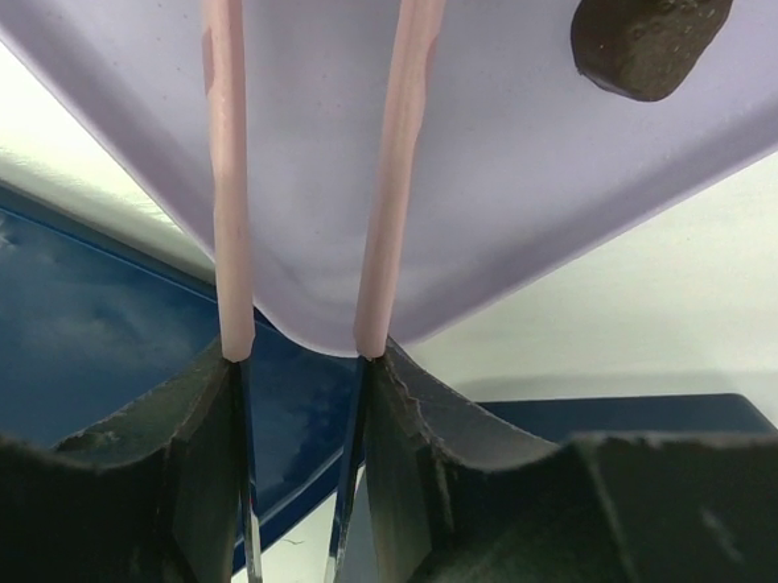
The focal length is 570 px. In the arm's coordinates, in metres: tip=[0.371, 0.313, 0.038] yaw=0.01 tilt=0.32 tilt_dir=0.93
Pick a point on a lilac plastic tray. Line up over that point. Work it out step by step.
Lilac plastic tray: at (555, 161)
Going straight down, the gripper lands at: (287, 277)
Error right in the picture ≈ 0.076 m
Error up in the picture ≈ 0.032 m
Picture right, in the arm's axes = (cos(yaw), sin(yaw)) = (cos(0.01), sin(0.01)) = (1.000, 0.010)
Picture up, in the arm's axes = (-sin(yaw), cos(yaw)) = (-0.010, 1.000)
Move = error right * picture right + error up * picture up = 0.076 * (1.000, 0.010) + 0.032 * (-0.010, 1.000) = (0.076, 0.033) m
Target = tip + move = (0.371, 0.313) + (0.076, 0.033) = (0.447, 0.346) m
Distance to move = sqrt(0.076^2 + 0.033^2) = 0.083 m
Lined up before moving (within 0.02 m)? 0.083 >= 0.02, so no
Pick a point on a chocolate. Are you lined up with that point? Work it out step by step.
Chocolate: at (651, 12)
Going straight down, the gripper lands at: (287, 277)
Error right in the picture ≈ 0.079 m
Error up in the picture ≈ 0.074 m
Picture right, in the arm's axes = (cos(yaw), sin(yaw)) = (cos(0.01), sin(0.01)) = (1.000, 0.010)
Picture up, in the arm's axes = (-sin(yaw), cos(yaw)) = (-0.010, 1.000)
Move = error right * picture right + error up * picture up = 0.079 * (1.000, 0.010) + 0.074 * (-0.010, 1.000) = (0.078, 0.075) m
Target = tip + move = (0.371, 0.313) + (0.078, 0.075) = (0.449, 0.388) m
Distance to move = sqrt(0.078^2 + 0.075^2) = 0.108 m
Lined up (within 0.02 m)? 0.108 >= 0.02, so no
